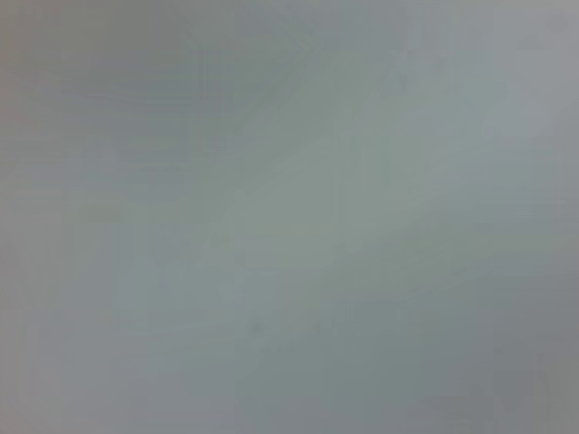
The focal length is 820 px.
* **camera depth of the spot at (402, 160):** 0.206 meters.
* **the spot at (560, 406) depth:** 0.199 meters.
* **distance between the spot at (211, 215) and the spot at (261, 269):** 0.019 meters.
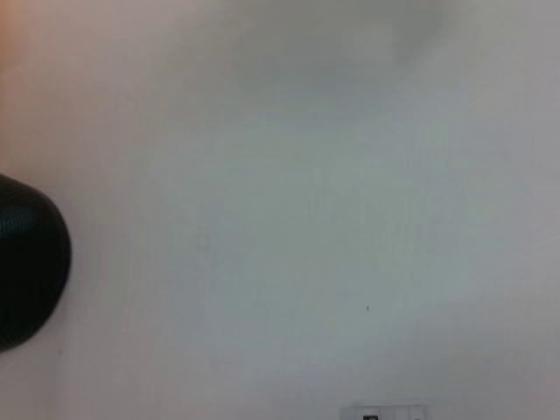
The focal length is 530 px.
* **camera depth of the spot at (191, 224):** 0.227 meters.
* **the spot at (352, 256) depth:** 0.209 meters.
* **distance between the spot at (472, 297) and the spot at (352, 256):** 0.046 meters.
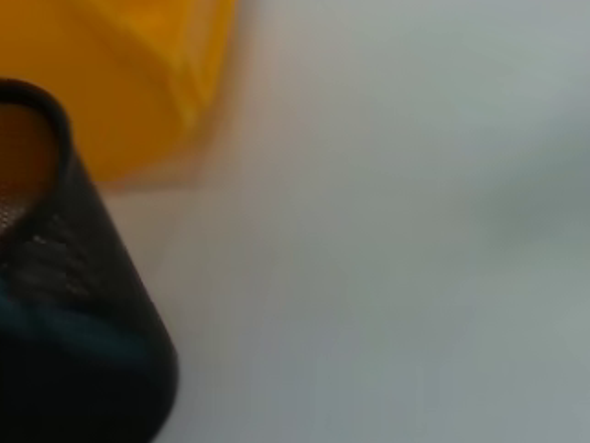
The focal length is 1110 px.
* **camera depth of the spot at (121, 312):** 0.321 meters.
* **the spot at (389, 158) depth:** 0.412 meters.
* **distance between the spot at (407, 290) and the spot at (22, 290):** 0.131 meters.
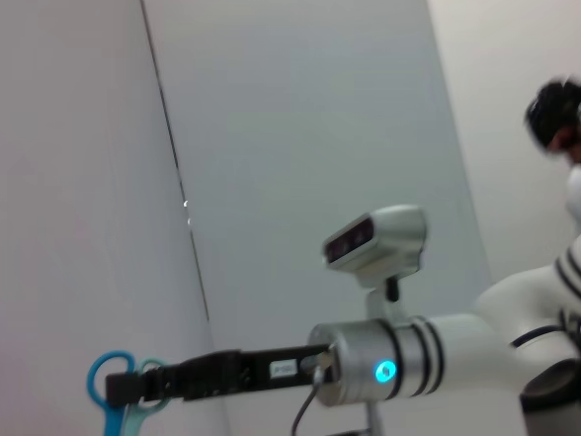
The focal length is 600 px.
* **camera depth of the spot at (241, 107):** 0.832 meters.
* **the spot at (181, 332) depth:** 0.783 meters.
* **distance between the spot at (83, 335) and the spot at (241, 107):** 0.377 meters.
